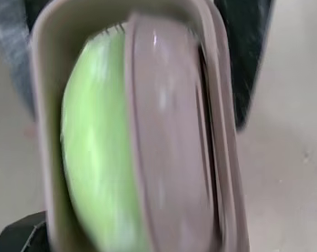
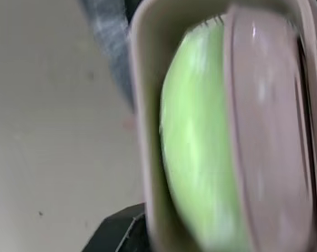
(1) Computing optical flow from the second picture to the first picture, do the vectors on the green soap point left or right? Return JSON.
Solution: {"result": "left"}
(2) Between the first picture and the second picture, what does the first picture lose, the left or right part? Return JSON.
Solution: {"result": "left"}
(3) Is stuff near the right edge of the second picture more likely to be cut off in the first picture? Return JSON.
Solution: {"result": "no"}
